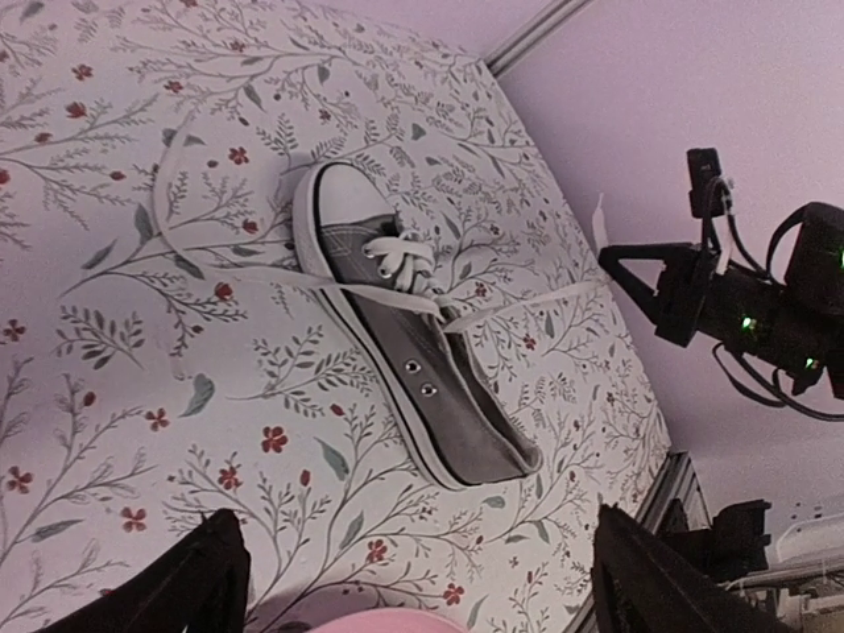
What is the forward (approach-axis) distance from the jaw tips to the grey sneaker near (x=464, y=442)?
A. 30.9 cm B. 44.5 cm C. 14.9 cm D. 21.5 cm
C.
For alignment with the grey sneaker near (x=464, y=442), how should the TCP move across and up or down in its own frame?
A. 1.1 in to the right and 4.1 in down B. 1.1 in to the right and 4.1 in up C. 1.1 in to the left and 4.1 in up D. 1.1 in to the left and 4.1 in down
A.
